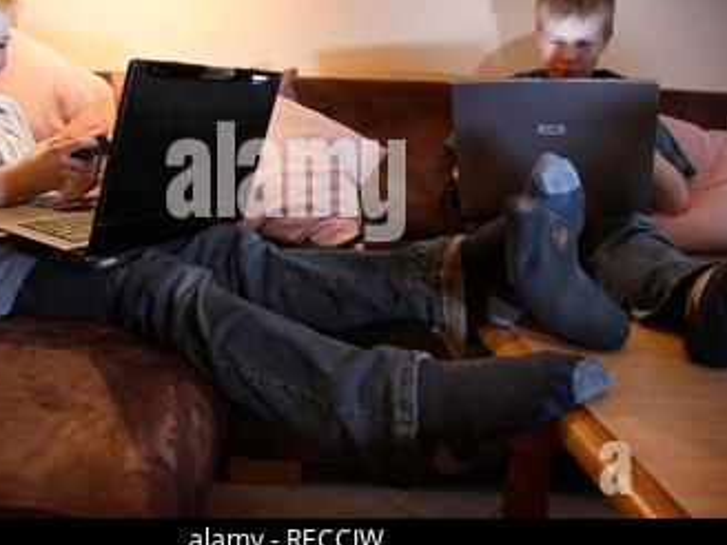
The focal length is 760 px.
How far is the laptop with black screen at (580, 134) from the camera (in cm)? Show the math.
Edge pixels: (451, 140), (655, 140)
Real size ≈ 31.1 cm
Apparent size = 655 - 451 = 204 px
Depth = focal length * real size / apparent size = 760 * 31.1 / 204 = 115.9 cm
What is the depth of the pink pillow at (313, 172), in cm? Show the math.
Edge pixels: (290, 80), (247, 228)
Real size ≈ 32.1 cm
Apparent size = sqrt((290 - 247)^2 + (228 - 80)^2) = 154 px
Depth = focal length * real size / apparent size = 760 * 32.1 / 154 = 158.4 cm
